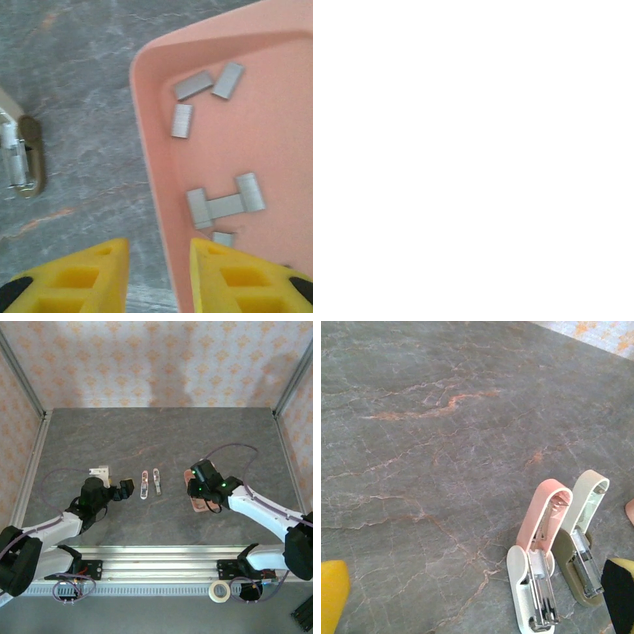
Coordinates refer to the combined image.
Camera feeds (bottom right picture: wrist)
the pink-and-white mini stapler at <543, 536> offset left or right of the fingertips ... right 5.3 centimetres
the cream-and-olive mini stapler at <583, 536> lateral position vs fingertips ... right 9.5 centimetres
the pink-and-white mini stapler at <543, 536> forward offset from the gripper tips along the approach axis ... 9.0 centimetres
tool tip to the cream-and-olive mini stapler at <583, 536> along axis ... 11.0 centimetres
